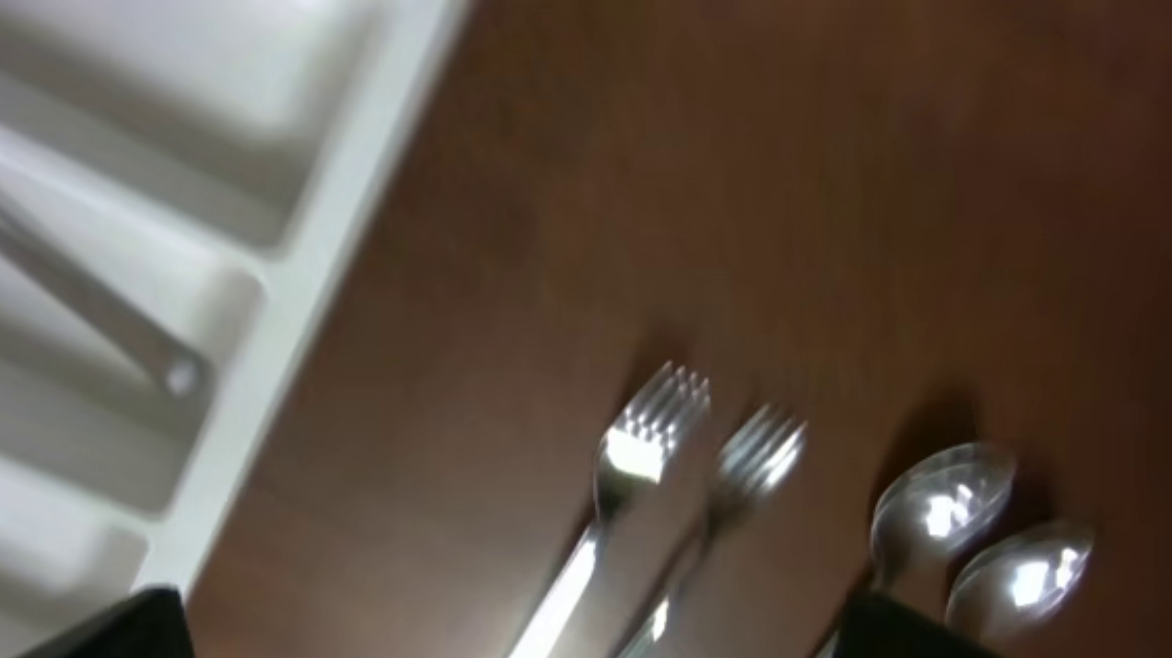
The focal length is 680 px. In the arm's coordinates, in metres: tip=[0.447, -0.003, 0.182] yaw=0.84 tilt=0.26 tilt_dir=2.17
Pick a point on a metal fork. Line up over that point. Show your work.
Metal fork: at (667, 408)
Where the gripper would land: (478, 378)
Gap right in the image ≈ 0.080 m
Gap up in the image ≈ -0.013 m
Image right, in the arm's axes = (cos(yaw), sin(yaw)) = (cos(0.84), sin(0.84)) = (0.667, 0.745)
Image up, in the arm's axes = (-sin(yaw), cos(yaw)) = (-0.745, 0.667)
Move = gap right * image right + gap up * image up = 0.080 * (0.667, 0.745) + (-0.013) * (-0.745, 0.667) = (0.063, 0.051) m
New position = tip + move = (0.447, -0.003) + (0.063, 0.051) = (0.510, 0.048) m
Length of the move = sqrt(0.063^2 + 0.051^2) = 0.081 m
Already lined up (within 0.02 m)? 0.081 >= 0.02, so no
